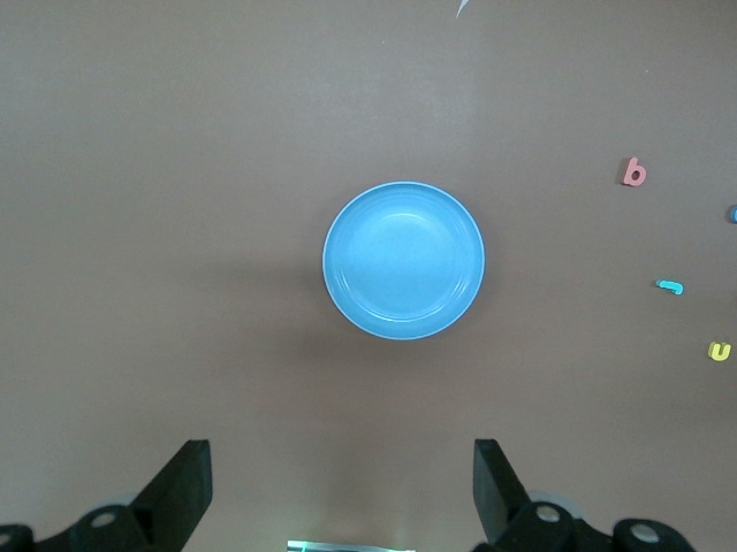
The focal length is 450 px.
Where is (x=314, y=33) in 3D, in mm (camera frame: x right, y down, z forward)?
(-65, -283, 507)

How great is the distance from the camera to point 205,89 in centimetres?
52.0

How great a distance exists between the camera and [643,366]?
1.984ft

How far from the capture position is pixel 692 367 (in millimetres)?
606

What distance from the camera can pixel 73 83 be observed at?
518 mm

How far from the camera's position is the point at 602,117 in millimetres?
530

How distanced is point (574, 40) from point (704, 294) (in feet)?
1.203

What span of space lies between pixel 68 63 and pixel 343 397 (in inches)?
20.72

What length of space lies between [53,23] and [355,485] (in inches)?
27.26

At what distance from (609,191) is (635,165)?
1.63 inches

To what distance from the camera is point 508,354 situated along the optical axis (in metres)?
0.599

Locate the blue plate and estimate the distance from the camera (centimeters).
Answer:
[403,260], 56.3 centimeters

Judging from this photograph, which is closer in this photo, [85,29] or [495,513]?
[495,513]

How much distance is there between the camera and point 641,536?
0.094 metres

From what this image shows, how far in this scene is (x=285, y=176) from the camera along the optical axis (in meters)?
0.544

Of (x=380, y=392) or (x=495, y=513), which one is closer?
(x=495, y=513)

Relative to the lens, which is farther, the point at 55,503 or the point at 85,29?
the point at 55,503

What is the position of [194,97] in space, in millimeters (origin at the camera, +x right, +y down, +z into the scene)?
(-210, -217, 522)
